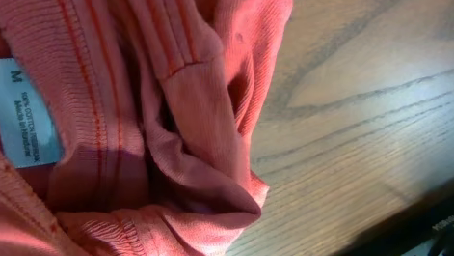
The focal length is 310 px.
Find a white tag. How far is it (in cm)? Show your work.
Location: (29, 135)
Edges: (8, 59), (36, 164)
Size in the image = √((36 − 8)² + (164 − 59)²) = 109 px
Actual size ≈ 3.2 cm
Distance from the camera = focal length × actual size / size in the image = 310 × 3.2 / 109 = 9.1 cm
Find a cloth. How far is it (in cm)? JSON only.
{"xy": [146, 63], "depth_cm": 9.1}
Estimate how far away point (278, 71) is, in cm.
17.4
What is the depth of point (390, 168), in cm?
25.5
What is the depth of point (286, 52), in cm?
17.1
